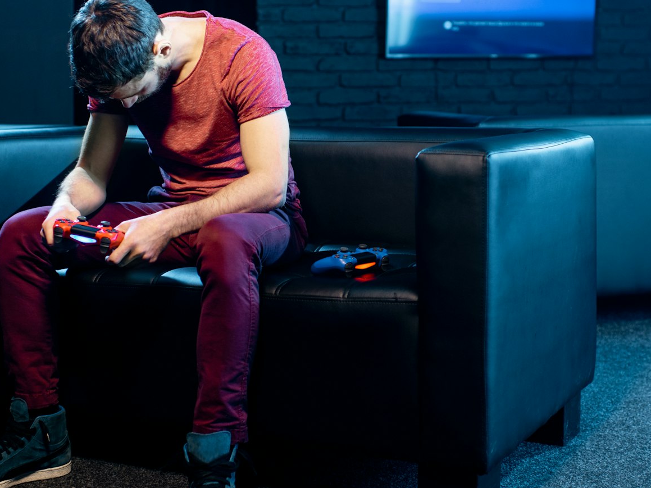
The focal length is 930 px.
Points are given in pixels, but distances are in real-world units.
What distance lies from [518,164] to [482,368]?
0.36 meters

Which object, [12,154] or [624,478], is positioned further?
[12,154]

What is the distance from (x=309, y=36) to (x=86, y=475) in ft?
11.8

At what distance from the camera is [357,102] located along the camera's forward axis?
5150 mm

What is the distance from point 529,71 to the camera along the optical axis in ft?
17.6

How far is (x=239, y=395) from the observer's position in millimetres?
1628

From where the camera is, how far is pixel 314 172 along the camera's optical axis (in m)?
2.21

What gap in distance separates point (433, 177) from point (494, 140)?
17cm

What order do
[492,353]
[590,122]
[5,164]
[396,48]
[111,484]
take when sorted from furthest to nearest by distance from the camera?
1. [396,48]
2. [590,122]
3. [5,164]
4. [111,484]
5. [492,353]

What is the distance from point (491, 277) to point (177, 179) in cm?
79

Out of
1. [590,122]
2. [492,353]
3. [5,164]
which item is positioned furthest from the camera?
[590,122]

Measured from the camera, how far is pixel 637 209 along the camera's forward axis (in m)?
3.00

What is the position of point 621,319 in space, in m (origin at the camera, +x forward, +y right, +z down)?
(3.15, 1.02, 0.26)

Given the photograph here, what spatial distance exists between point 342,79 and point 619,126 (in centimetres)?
239

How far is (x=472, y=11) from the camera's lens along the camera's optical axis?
521 cm

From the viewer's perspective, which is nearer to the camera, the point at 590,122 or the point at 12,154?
the point at 12,154

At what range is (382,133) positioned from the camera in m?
2.19

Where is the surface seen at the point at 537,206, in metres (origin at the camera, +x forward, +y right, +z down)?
(1.69, 0.39, -0.07)

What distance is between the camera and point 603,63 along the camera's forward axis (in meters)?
5.44

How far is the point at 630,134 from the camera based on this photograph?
2960 millimetres

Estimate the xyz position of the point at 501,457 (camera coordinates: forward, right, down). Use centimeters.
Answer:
(160, 31, 37)

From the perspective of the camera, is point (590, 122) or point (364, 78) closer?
point (590, 122)

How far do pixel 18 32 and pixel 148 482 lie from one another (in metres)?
2.57
